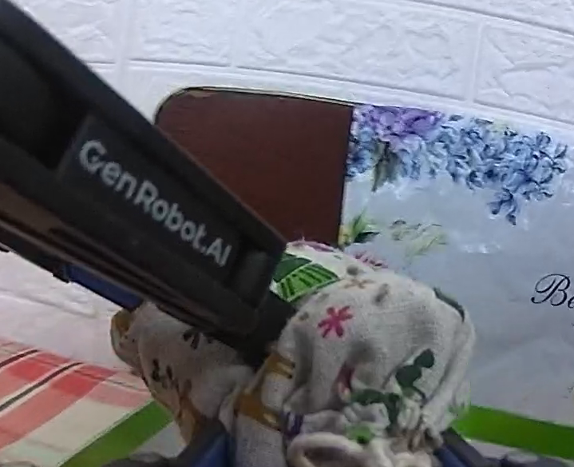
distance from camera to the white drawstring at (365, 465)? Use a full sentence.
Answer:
The distance between the lens and the white drawstring at (365, 465) is 103 millimetres.
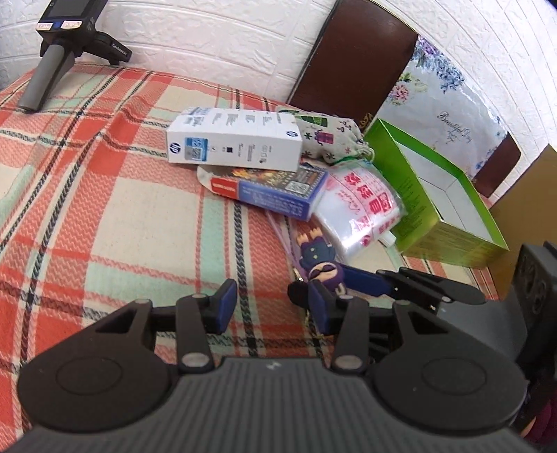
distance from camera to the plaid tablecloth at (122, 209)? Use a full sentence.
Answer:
The distance between the lens and the plaid tablecloth at (122, 209) is 170 millimetres.
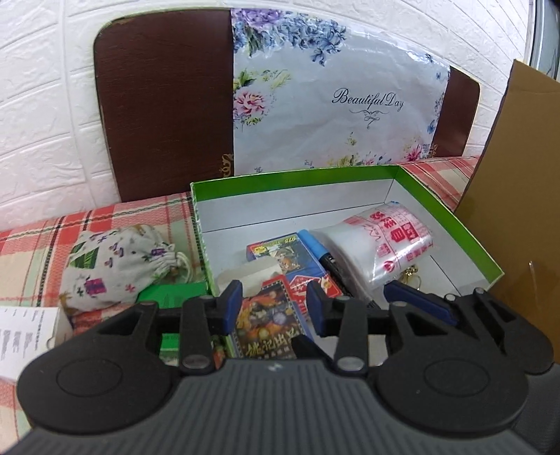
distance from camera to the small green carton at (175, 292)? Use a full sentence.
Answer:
The distance between the lens and the small green carton at (175, 292) is 196 millimetres.
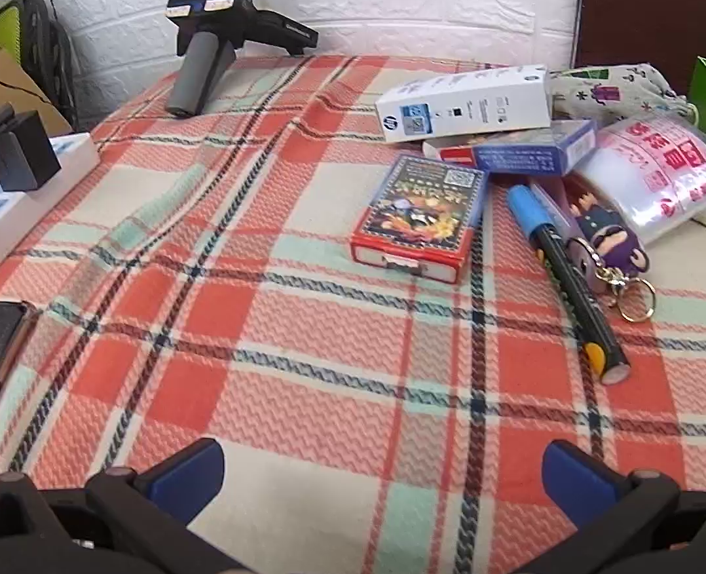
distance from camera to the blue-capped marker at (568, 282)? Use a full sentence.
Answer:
The distance between the lens and the blue-capped marker at (568, 282) is 214 millimetres.
